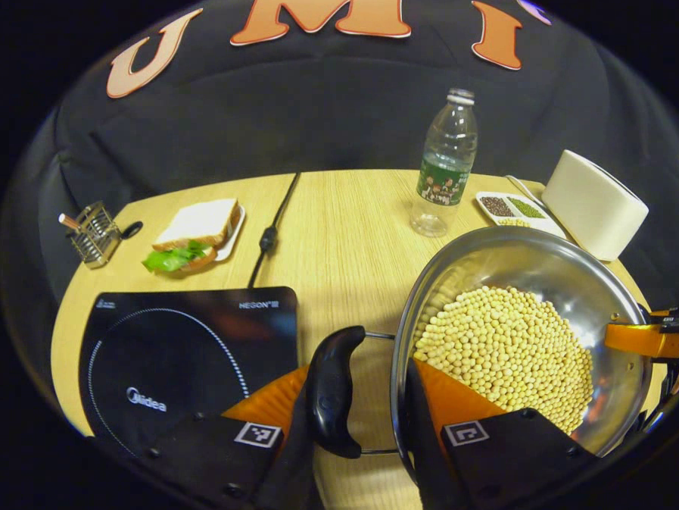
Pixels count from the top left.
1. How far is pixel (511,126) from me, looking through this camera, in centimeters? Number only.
36.0
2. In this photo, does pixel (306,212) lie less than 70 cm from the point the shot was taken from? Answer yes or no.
Yes
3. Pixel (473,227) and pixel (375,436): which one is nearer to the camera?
pixel (375,436)
